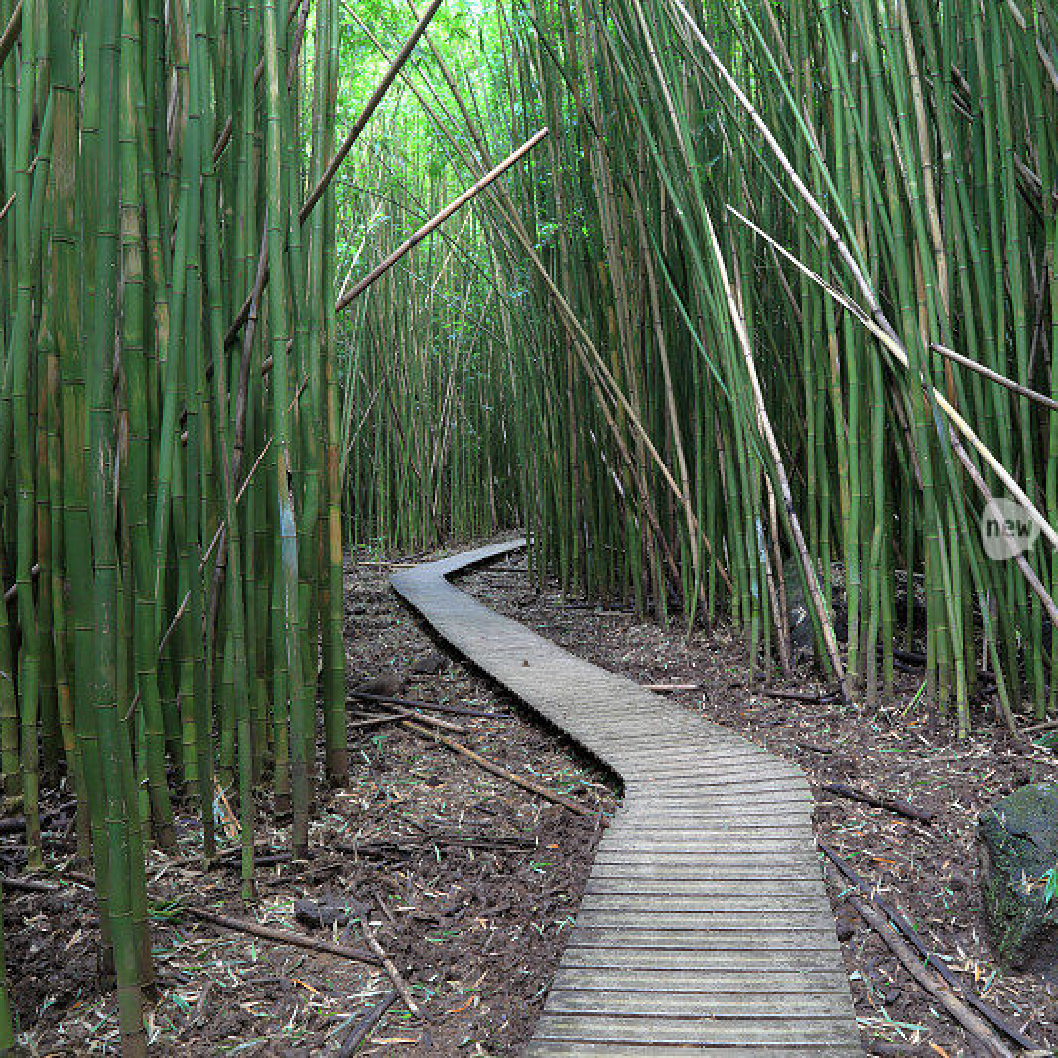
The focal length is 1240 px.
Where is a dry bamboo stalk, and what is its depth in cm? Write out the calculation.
Position in the image: (499, 769)
Edge pixels: (401, 721), (592, 814)
Size in pixels = √((592 - 401)² + (814 - 721)²) = 212 px
Real size ≈ 84.7 cm
Distance from the camera = focal length · real size / size in pixels = 1240 · 84.7 / 212 = 495.4 cm
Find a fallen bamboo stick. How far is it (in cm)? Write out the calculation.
Position in the image: (207, 920)
Edge pixels: (4, 880), (378, 959)
Size in pixels = √((378 - 4)² + (959 - 880)²) = 382 px
Real size ≈ 106.6 cm
Distance from the camera = focal length · real size / size in pixels = 1240 · 106.6 / 382 = 346.0 cm
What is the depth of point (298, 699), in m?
3.884
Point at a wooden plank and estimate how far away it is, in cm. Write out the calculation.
Position in the image: (689, 1053)
Edge pixels: (527, 1053), (860, 1053)
Size in pixels = 860 - 527 = 333 px
Real size ≈ 75.7 cm
Distance from the camera = focal length · real size / size in pixels = 1240 · 75.7 / 333 = 281.9 cm
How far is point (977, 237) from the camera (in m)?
4.909
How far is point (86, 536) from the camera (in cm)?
280.7
